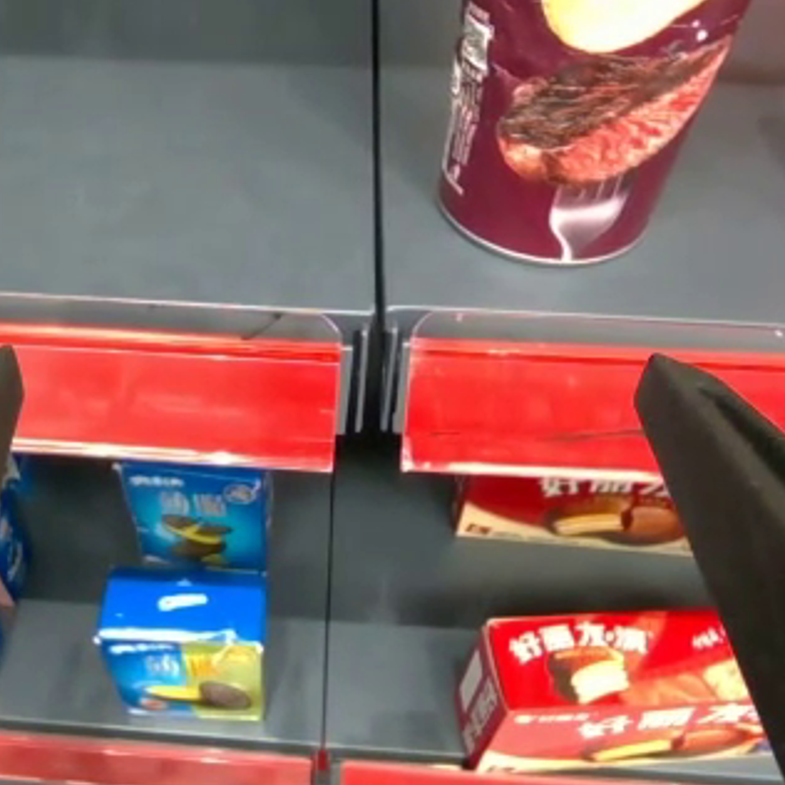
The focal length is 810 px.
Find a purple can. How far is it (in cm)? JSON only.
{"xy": [597, 31], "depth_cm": 18.6}
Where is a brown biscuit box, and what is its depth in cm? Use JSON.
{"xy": [555, 510], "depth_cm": 61.2}
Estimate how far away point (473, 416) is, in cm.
22.9
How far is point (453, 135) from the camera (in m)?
0.235
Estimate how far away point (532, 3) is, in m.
0.189
